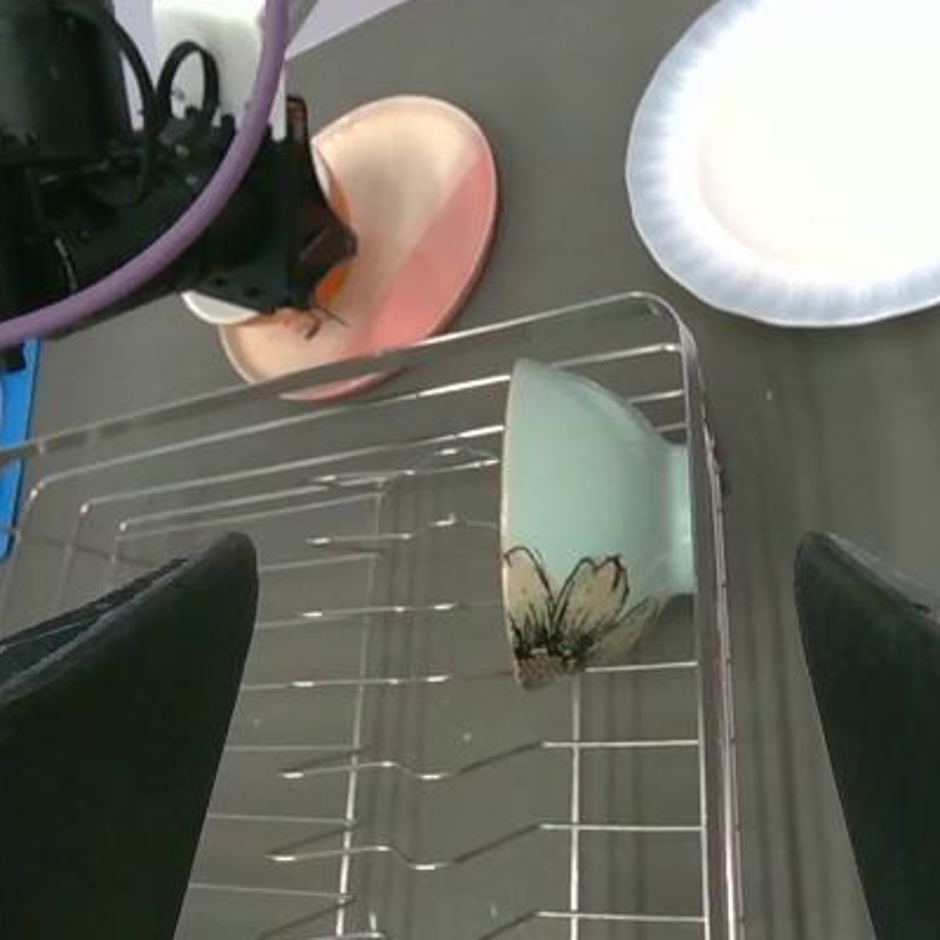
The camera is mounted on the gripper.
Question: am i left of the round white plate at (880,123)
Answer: Yes

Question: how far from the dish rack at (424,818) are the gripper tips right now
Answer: About 31.0 cm

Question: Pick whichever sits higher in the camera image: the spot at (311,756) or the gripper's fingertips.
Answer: The gripper's fingertips

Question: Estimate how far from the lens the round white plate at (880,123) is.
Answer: About 41.4 cm

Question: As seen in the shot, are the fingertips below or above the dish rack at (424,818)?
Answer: Above

